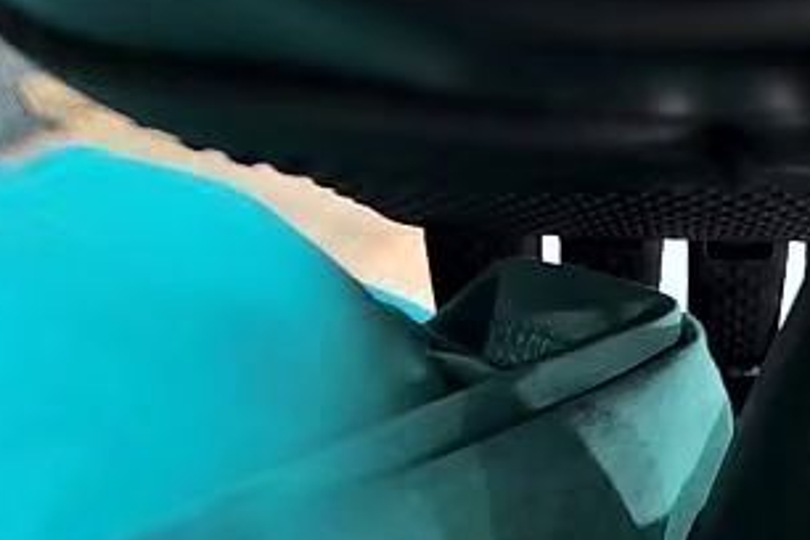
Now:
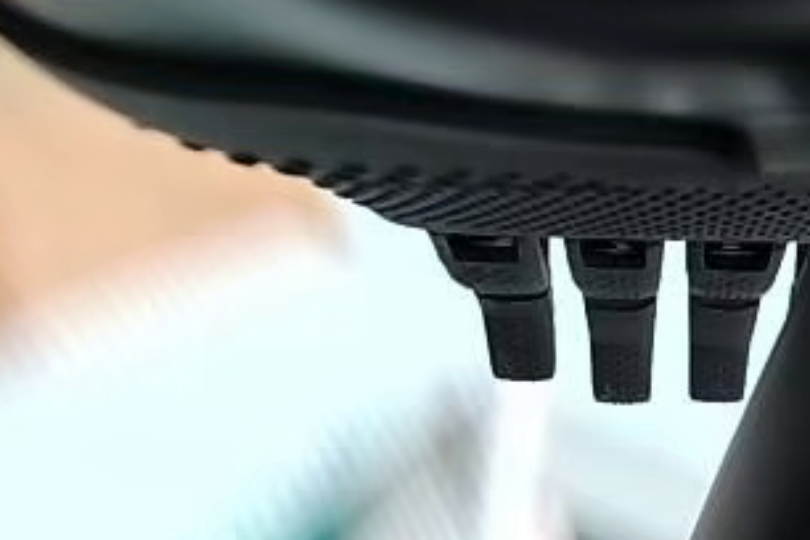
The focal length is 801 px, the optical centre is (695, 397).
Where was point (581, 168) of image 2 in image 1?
on the gripper
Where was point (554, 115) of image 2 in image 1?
on the gripper
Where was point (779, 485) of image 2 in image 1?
on the gripper
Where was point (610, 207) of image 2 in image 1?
on the gripper
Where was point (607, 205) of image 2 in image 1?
on the gripper
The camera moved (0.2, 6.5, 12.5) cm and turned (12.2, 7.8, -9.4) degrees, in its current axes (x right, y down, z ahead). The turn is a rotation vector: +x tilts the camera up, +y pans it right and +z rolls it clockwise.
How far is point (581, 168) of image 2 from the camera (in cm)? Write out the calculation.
Match in image 1: it moves with the camera, so can't triangulate
Estimated depth: about 6.7 cm
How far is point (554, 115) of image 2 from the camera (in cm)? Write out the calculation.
Match in image 1: it moves with the camera, so can't triangulate
Estimated depth: about 5.9 cm
